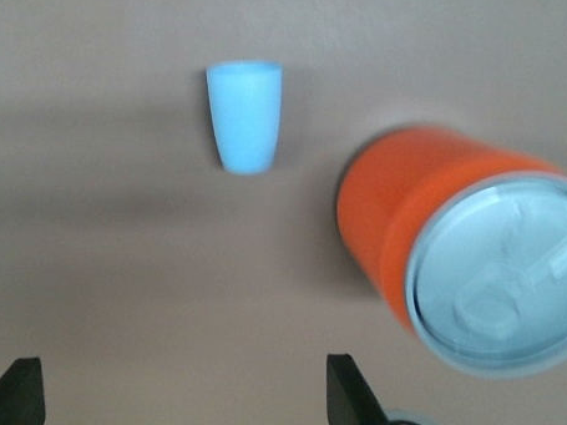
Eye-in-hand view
1. How far must I push the gripper forward so the fingertips line up with the cup at (243, 86)?
A) 30.5 centimetres
B) 65.0 centimetres
A)
2. How far must I push the gripper forward so the fingertips line up with the orange can at (484, 247)?
A) 6.6 centimetres
B) 19.5 centimetres
C) 11.3 centimetres
B)
3. Please state the horizontal and vertical adjustment that aligns the gripper's axis with the cup at (243, 86).
A) 3.8 centimetres to the right, 12.0 centimetres up
B) 3.8 centimetres to the left, 12.0 centimetres up
C) 3.8 centimetres to the right, 12.0 centimetres down
D) 3.8 centimetres to the left, 12.0 centimetres down
A)
4. Is the orange can at (484, 247) further left than the gripper is?
A) Yes
B) No
B)
